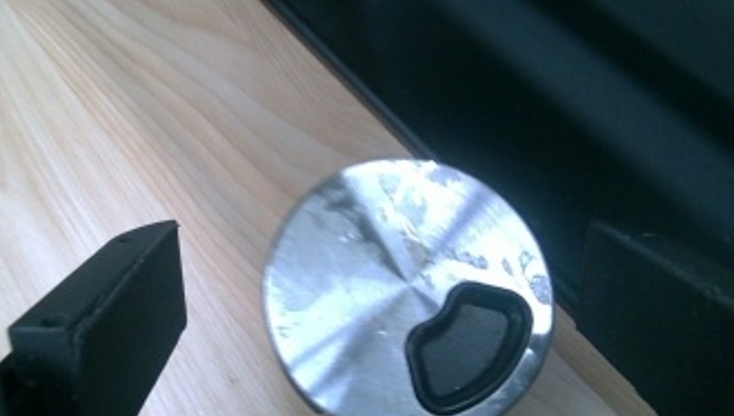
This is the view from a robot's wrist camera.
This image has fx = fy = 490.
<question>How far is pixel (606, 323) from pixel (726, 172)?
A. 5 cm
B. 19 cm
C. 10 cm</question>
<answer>B</answer>
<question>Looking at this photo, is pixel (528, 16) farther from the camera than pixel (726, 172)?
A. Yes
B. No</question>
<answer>A</answer>
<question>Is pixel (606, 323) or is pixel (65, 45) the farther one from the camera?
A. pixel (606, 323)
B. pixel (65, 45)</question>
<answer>B</answer>
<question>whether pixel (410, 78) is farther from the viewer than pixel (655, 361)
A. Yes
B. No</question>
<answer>A</answer>
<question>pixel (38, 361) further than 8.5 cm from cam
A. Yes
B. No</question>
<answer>B</answer>
